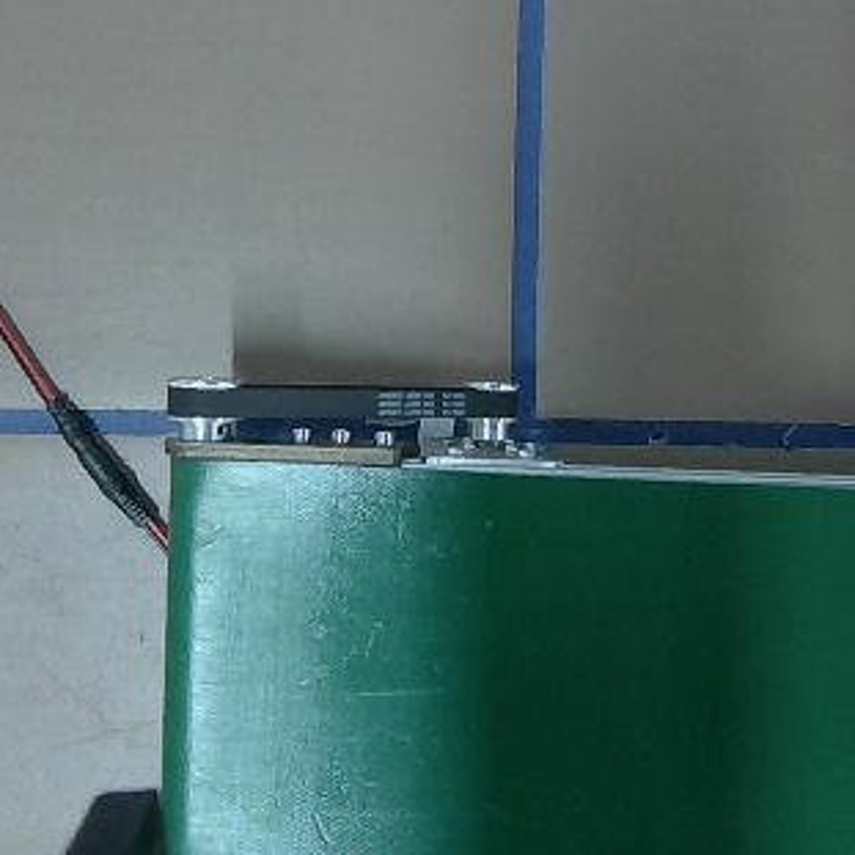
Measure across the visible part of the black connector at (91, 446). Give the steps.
Actual span ~ 6.5 cm
Edge pixels: (56, 399), (155, 531)
Span in pixels = sqrt((155 - 56)**2 + (531 - 399)**2) = 165 px
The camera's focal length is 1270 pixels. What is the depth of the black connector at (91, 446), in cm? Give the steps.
Depth = focal length * actual span / span in pixels = 1270 * 6.5 / 165 = 50.0 cm
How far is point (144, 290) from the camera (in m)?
0.503
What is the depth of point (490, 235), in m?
0.502
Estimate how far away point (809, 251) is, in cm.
50.2
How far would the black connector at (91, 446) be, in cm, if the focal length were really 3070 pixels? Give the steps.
Depth = focal length * actual span / span in pixels = 3070 * 6.5 / 165 = 120.9 cm
